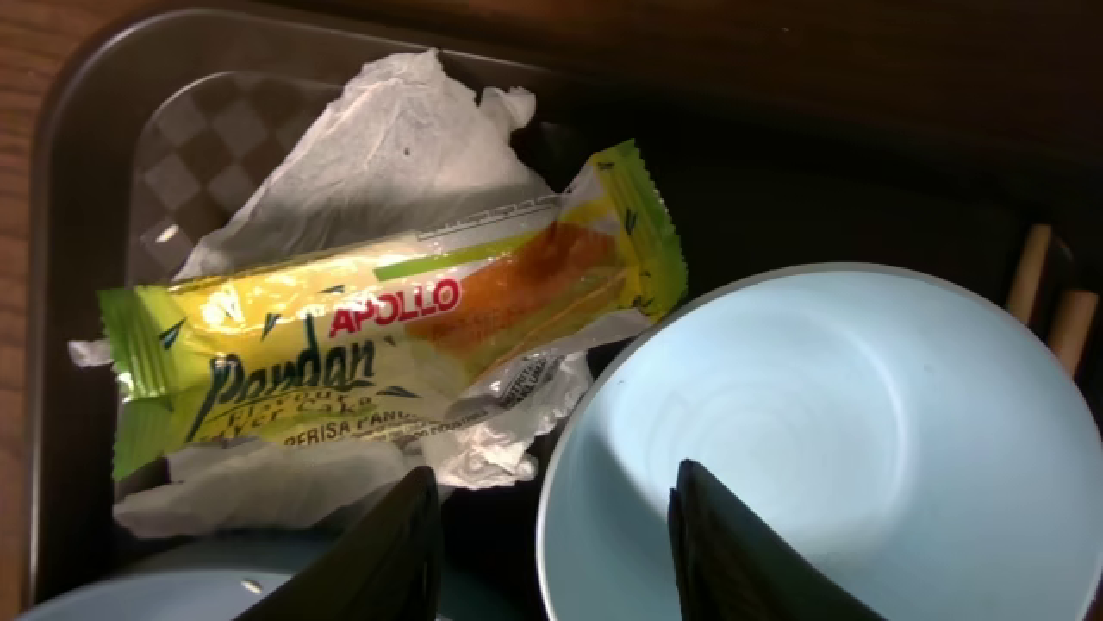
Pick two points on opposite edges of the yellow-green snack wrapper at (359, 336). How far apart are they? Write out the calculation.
Actual size ≈ 13.6 cm
Endpoints: (124, 403), (678, 246)
Size in pixels = sqrt((678 - 124)^2 + (403 - 246)^2) = 576 px
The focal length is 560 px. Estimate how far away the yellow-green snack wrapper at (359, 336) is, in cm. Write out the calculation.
Distance from the camera = focal length * actual size / size in pixels = 560 * 13.6 / 576 = 13.2 cm
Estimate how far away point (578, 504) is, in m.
0.14
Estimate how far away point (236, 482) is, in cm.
14.2
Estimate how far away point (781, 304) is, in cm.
15.8
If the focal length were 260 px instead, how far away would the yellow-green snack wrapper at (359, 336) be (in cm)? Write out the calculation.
Distance from the camera = focal length * actual size / size in pixels = 260 * 13.6 / 576 = 6.1 cm
